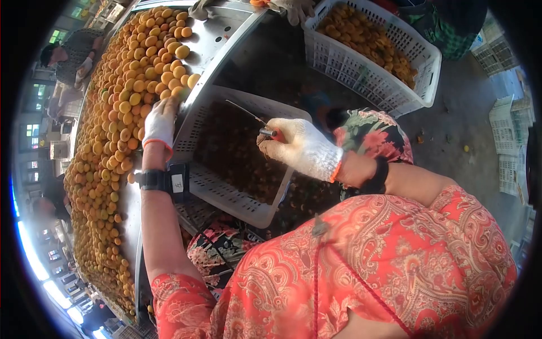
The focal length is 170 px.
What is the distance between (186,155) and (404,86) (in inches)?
37.99

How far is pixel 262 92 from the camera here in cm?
77.2

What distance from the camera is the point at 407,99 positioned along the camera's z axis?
44.9cm

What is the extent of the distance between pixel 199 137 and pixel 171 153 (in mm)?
569

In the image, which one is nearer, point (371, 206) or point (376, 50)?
point (371, 206)

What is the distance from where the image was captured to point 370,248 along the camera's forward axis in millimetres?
148

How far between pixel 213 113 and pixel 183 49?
0.421 m

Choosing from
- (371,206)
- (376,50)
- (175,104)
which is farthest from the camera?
(376,50)

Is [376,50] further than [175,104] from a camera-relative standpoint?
Yes

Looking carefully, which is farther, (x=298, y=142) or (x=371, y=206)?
(x=298, y=142)

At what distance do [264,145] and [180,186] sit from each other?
16.1cm

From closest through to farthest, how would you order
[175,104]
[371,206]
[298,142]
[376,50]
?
1. [371,206]
2. [298,142]
3. [175,104]
4. [376,50]

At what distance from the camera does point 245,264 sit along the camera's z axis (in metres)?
0.229

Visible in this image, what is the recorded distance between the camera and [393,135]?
0.238 metres

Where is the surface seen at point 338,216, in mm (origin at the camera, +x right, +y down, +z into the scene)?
(81, 65, 209)

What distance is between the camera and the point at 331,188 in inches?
27.75

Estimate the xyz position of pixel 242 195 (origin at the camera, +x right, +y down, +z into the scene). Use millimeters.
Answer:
(-134, 110, 662)

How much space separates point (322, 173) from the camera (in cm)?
22.9

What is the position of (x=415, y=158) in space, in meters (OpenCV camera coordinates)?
(0.670, -0.040, 0.635)

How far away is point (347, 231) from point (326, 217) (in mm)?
49

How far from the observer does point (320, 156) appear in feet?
0.730

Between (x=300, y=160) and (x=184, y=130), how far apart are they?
2.229 feet

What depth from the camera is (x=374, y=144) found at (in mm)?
254
